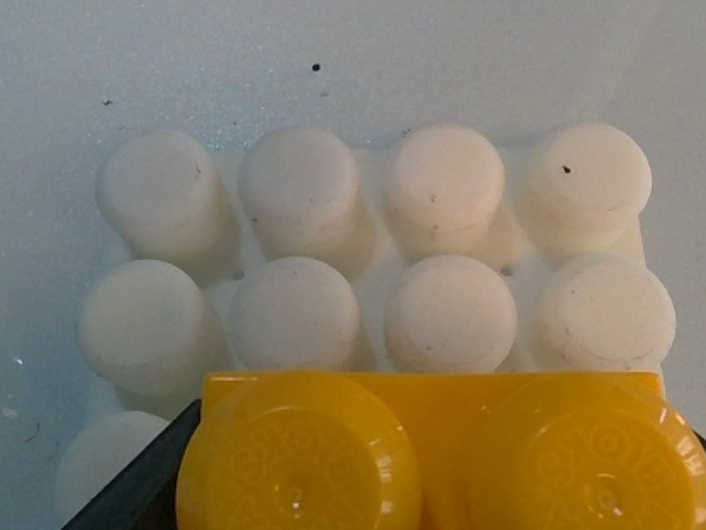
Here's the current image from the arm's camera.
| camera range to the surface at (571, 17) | 7.5 in |
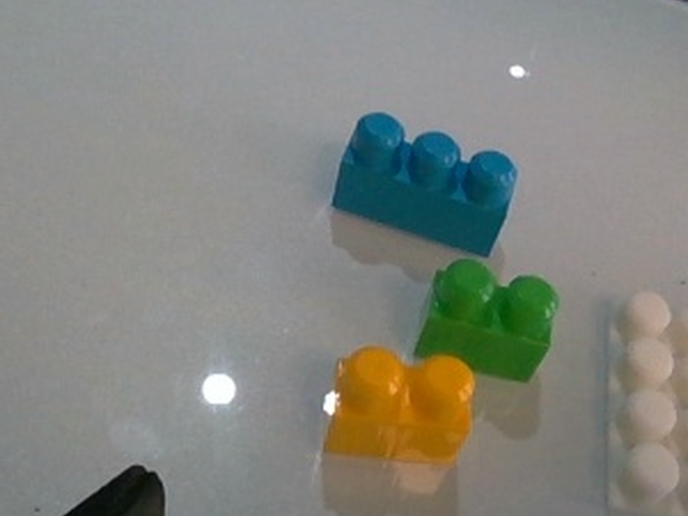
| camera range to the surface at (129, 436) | 16.8 in |
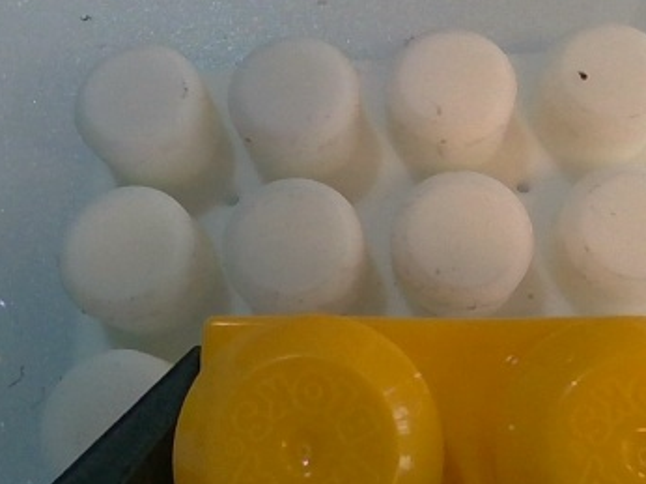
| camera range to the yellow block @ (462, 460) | 3.1 in |
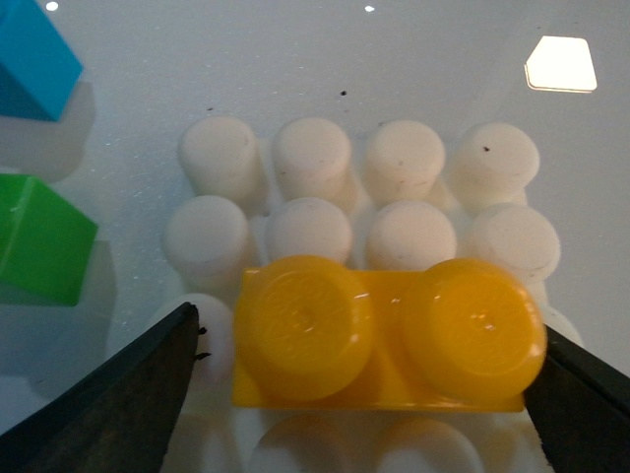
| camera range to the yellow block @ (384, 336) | 3.4 in |
